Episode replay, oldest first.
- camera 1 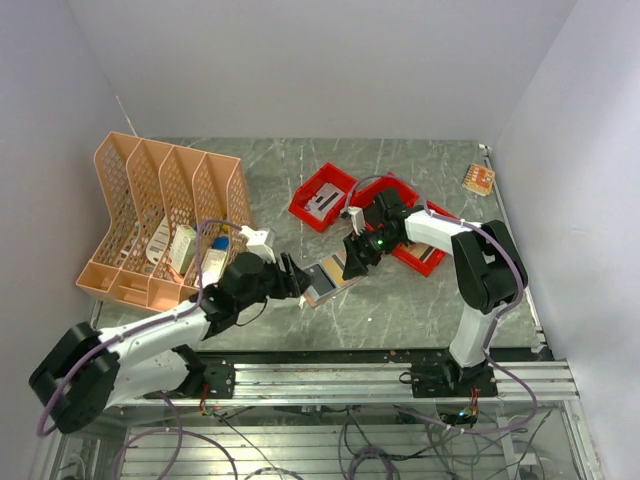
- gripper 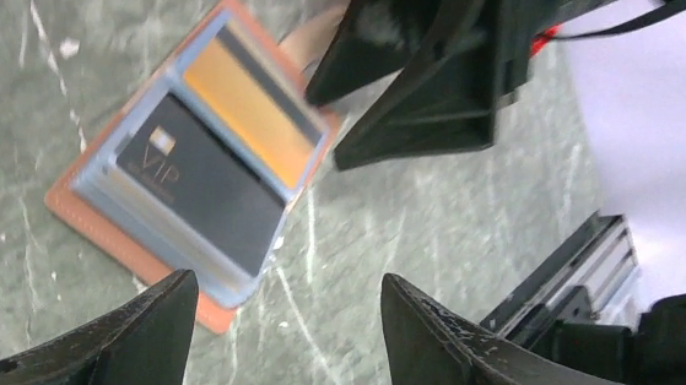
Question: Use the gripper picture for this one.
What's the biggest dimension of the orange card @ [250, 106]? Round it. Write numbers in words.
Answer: three inches

